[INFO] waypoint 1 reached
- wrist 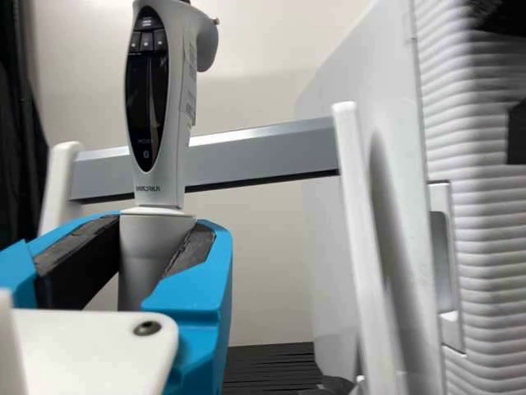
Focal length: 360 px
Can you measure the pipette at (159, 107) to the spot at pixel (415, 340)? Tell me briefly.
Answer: Just about 261 mm.
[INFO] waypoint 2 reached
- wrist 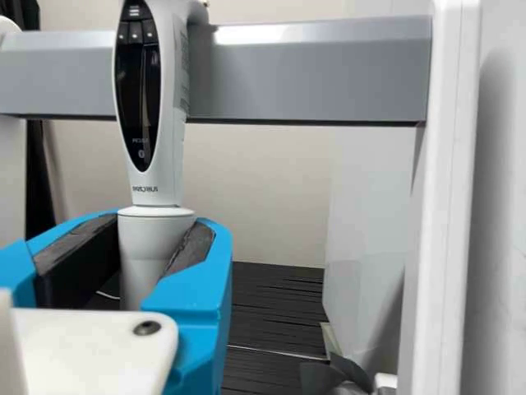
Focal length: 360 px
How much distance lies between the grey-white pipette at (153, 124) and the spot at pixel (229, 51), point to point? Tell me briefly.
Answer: Straight line: 81 mm.
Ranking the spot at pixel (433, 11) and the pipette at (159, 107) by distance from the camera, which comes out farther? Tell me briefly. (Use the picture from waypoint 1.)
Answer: Farther: the spot at pixel (433, 11)
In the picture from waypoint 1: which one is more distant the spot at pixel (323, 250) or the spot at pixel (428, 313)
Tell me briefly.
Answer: The spot at pixel (323, 250), I'd say.
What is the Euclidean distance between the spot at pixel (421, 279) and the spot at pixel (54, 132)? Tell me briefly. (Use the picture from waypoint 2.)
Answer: Straight line: 998 mm.
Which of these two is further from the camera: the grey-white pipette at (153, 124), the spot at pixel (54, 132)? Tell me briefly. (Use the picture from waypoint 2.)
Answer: The spot at pixel (54, 132), by depth.
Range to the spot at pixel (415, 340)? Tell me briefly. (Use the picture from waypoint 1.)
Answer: 279 mm from the camera.
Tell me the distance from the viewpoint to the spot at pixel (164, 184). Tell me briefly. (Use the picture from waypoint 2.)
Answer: I'd say 125 mm.
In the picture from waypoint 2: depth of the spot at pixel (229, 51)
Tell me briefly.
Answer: Roughly 184 mm from the viewpoint.
